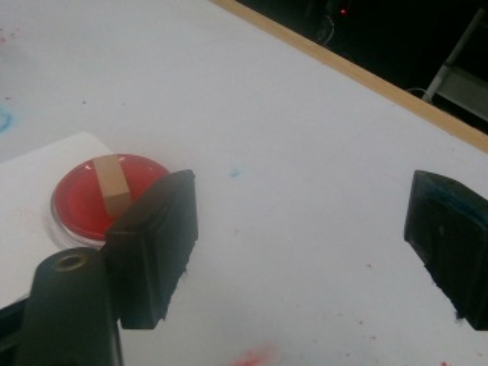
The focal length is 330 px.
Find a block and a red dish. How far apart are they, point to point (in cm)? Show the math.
Block: pixel (112, 185), depth ~ 19.7 cm
Red dish: pixel (83, 202), depth ~ 21.5 cm
Difference in the image plane ~ 3.0 cm
Depth difference = 21.5 - 19.7 = 1.8 cm
Total distance = sqrt(difference in the image plane**2 + depth difference**2) = sqrt(3.0**2 + 1.8**2) = 3.5 cm
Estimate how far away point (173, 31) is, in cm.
44.4
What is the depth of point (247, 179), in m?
0.28
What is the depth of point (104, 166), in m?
0.21
